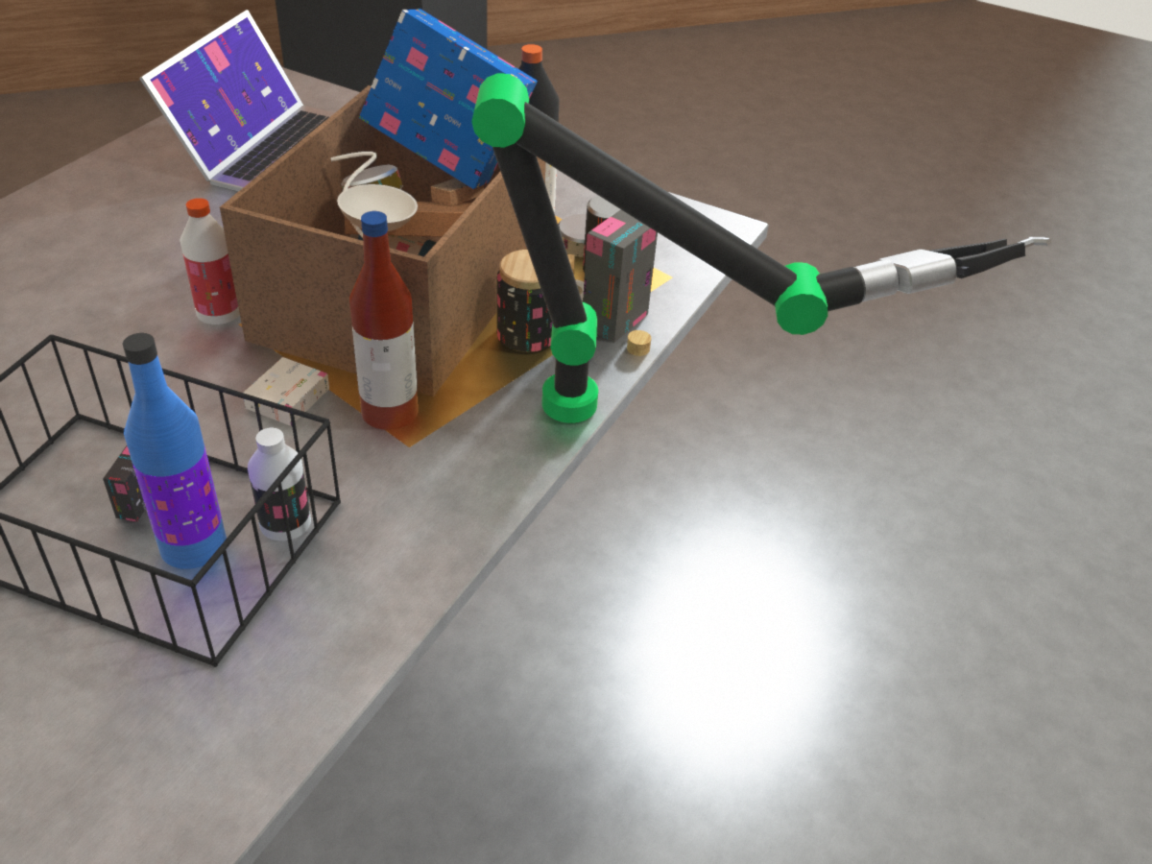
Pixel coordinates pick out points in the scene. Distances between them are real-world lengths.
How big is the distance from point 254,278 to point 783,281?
71.7 centimetres

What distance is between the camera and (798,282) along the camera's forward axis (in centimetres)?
124.6

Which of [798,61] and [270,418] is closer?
[270,418]

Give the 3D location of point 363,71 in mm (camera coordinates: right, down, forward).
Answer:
(-692, -1173, 3585)

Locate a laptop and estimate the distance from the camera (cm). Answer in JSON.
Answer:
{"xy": [231, 104], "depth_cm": 195.1}

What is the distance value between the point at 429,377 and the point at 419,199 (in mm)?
445

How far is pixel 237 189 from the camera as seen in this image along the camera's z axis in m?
1.878

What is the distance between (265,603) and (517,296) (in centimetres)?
54.7

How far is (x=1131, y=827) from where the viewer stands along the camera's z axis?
212.8cm

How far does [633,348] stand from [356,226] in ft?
1.405

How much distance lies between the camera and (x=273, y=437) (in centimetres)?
123.7

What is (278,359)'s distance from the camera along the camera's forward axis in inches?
61.35

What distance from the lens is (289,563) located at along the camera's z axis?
4.185 ft

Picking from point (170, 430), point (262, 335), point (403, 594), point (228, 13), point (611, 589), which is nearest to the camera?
point (170, 430)

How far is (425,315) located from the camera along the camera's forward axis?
142.5 centimetres

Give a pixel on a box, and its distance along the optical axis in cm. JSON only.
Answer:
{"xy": [288, 389], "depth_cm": 146.9}

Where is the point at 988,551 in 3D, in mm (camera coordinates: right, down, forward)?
(989, 287, 2643)

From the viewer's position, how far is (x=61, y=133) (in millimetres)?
3891

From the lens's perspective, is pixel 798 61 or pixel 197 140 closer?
pixel 197 140
